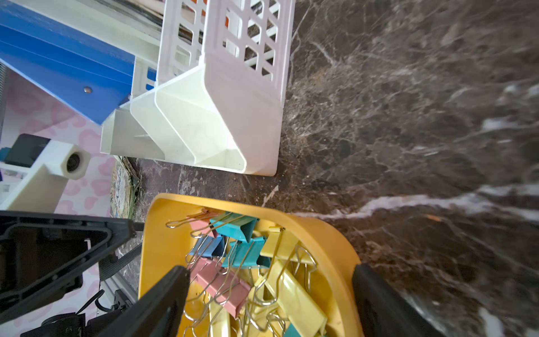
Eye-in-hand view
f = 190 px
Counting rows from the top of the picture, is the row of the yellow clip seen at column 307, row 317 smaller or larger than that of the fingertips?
larger
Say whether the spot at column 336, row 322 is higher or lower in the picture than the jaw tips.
lower
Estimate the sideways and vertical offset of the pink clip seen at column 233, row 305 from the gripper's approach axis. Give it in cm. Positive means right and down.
[-3.2, 9.3]
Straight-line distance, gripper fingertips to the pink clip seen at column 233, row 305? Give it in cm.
10.6
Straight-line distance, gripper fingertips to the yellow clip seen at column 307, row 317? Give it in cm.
6.3
